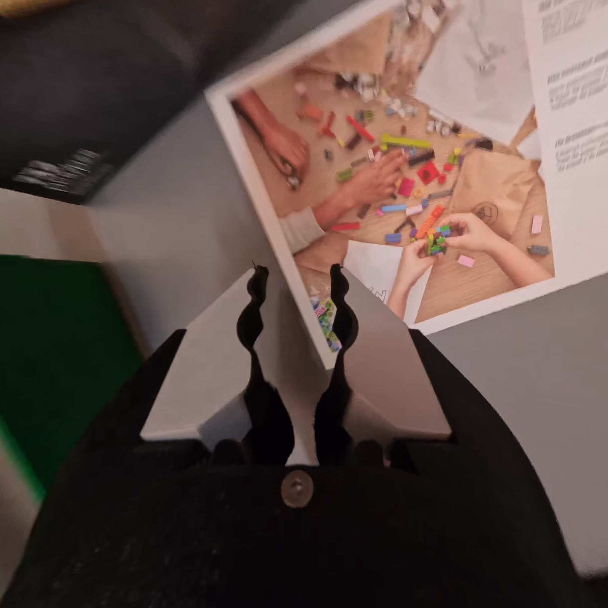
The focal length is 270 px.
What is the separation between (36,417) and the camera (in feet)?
0.394

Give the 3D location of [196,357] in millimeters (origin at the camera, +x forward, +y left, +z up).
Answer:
(82, 33, -16)

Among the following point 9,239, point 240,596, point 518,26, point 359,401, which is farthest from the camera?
point 9,239

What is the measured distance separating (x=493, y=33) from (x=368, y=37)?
0.068m

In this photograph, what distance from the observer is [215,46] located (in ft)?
0.469

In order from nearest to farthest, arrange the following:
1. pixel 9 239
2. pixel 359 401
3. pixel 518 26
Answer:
1. pixel 359 401
2. pixel 518 26
3. pixel 9 239

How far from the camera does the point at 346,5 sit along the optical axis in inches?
5.97

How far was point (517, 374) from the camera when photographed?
192 millimetres

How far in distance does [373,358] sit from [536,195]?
16.0cm

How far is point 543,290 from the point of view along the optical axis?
0.587ft

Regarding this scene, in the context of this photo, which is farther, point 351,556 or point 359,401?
point 359,401

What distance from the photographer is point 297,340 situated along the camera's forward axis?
198 mm

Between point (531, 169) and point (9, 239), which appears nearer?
point (531, 169)

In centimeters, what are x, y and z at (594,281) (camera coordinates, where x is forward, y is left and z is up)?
(17.5, -18.7, 1.5)

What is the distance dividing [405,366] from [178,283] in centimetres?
17.0

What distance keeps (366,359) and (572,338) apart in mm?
191

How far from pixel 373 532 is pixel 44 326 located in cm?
17.6

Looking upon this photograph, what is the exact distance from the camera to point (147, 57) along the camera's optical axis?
0.126 meters

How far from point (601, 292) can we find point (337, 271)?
7.16 inches

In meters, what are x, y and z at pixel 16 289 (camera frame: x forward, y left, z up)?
(0.131, 0.141, 0.007)

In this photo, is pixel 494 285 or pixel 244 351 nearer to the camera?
pixel 244 351

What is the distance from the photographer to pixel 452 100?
0.157m

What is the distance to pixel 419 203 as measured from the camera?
0.171 meters
